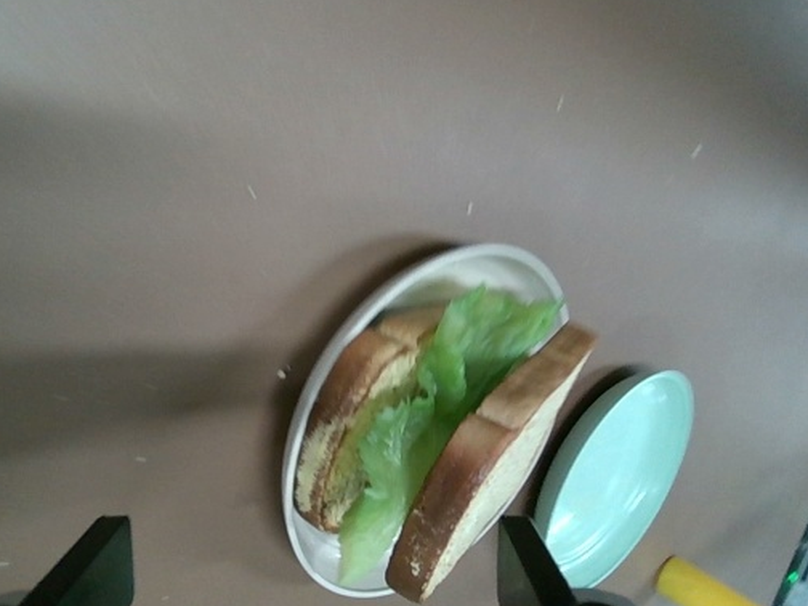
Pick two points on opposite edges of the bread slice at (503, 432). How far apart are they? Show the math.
Physical span ≈ 14.6 cm
Edges: (403, 596), (571, 324)
Span in pixels = √((571 - 403)² + (596 - 324)²) = 320 px
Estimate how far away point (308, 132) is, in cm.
25.3
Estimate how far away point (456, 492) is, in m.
0.23
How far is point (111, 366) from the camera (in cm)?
23.3
